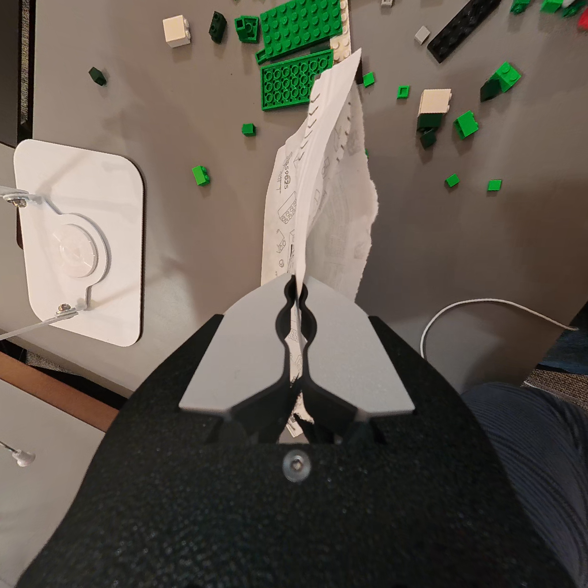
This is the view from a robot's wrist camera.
camera-to-grey table located at <190, 159> distance ... 25.0 centimeters
nearest pick (the printed instruction sheet located at <321, 190>, the upside-down green plate located at <288, 84>) ... the printed instruction sheet
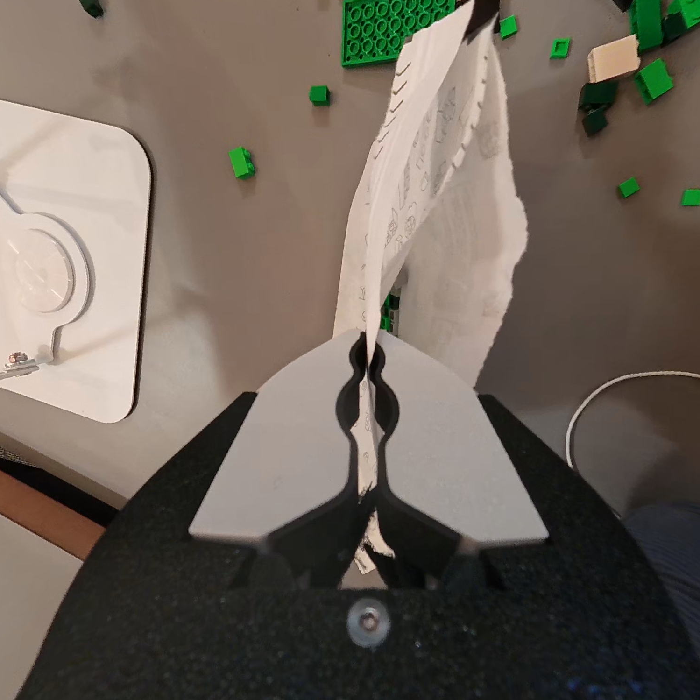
camera-to-bench located at <216, 58> distance ... 24.9 centimeters
nearest pick (the spot at <519, 20>, the torn printed paper sheet located at <425, 165>) ... the torn printed paper sheet located at <425, 165>
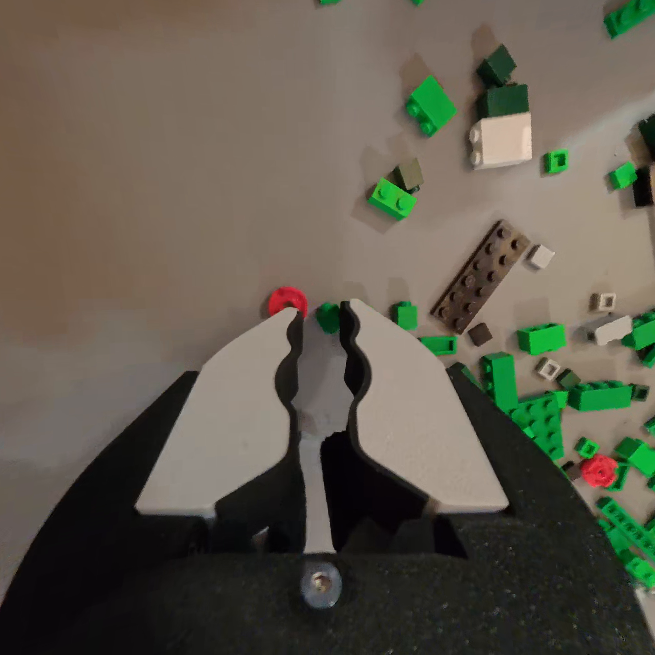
camera-to-brown plate located at <479, 276> distance ... 15.3 centimeters
nearest pick (the spot at <56, 334>, the spot at <267, 475>) ... the spot at <267, 475>
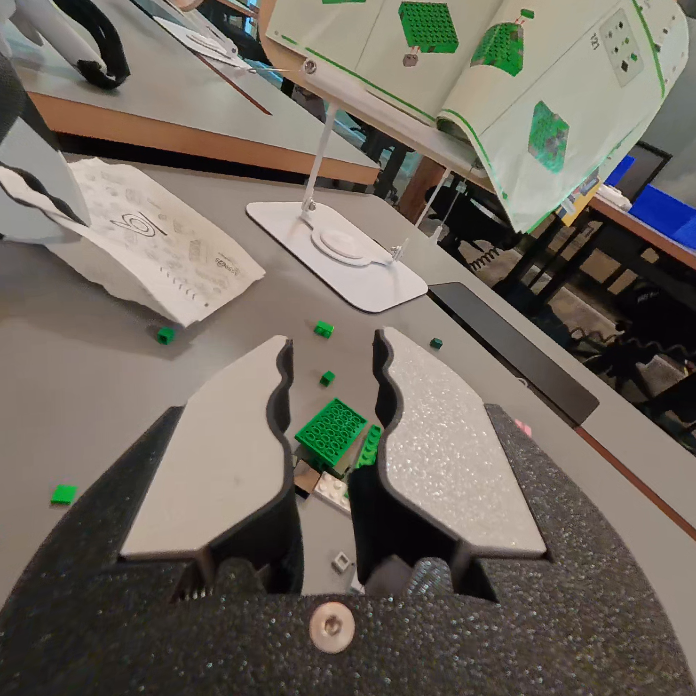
camera-to-green brick assembly located at <330, 430> distance ... 26.5 centimeters
nearest pick (the open instruction booklet located at <473, 27>, the black tablet located at <517, 349>) ... the open instruction booklet
